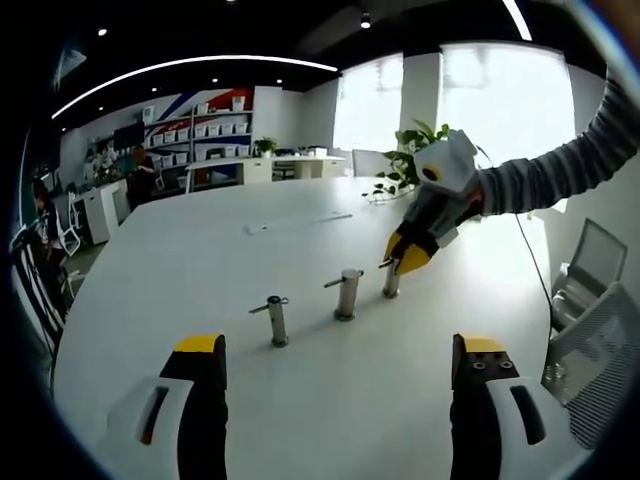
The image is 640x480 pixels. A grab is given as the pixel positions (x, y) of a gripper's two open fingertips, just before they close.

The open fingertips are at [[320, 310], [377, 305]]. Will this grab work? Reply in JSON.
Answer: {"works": false, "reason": "slips"}

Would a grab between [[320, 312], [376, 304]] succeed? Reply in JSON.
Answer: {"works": false, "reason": "slips"}

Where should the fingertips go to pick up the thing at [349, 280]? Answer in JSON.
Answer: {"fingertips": [[328, 302], [359, 285]]}

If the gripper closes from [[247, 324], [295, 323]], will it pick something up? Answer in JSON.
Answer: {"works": true}

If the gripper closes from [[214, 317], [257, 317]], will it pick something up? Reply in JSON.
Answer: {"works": false, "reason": "slips"}

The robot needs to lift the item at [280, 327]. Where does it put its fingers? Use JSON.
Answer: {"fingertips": [[271, 339], [286, 309]]}

